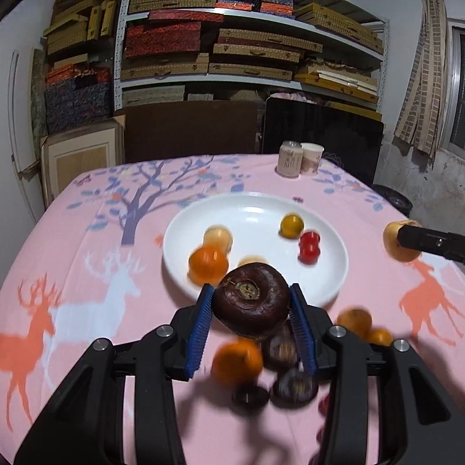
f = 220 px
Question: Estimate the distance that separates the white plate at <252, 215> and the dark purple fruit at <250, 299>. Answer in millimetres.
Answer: ~292 mm

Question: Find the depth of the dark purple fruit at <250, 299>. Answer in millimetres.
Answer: ~104 mm

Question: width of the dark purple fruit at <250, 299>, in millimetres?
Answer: ~38 mm

